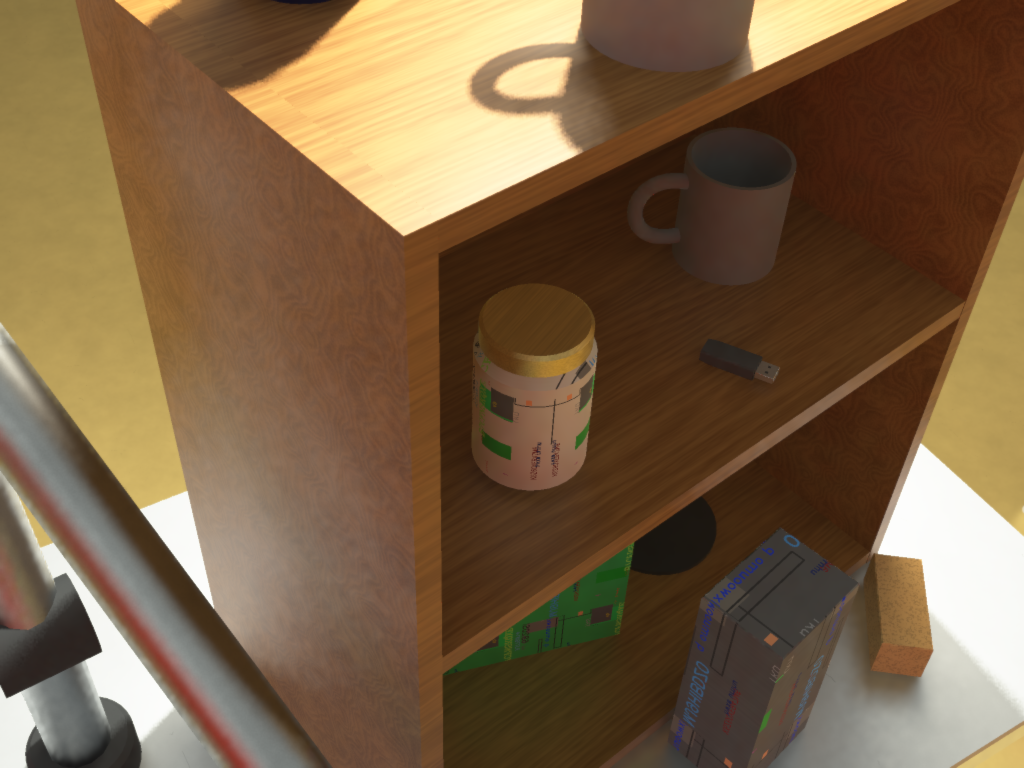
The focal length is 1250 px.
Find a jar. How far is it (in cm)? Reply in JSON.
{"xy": [532, 386], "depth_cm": 62.8}
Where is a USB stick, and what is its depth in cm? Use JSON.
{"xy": [737, 361], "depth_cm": 75.6}
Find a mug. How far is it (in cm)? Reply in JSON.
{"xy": [722, 214], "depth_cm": 78.4}
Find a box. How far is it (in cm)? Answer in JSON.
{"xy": [760, 655], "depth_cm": 75.5}
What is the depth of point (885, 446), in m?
0.94
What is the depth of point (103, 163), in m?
2.78
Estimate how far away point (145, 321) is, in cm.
241.4
